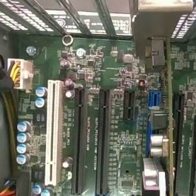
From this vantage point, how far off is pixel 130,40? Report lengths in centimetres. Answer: 23.9 centimetres
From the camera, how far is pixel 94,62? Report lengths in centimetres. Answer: 24.1 centimetres
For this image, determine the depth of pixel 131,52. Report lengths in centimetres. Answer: 23.8 centimetres
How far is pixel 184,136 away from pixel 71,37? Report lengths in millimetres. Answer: 126 millimetres
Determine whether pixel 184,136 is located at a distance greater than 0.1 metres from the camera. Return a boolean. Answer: True
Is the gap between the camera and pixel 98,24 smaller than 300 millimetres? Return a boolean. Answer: True
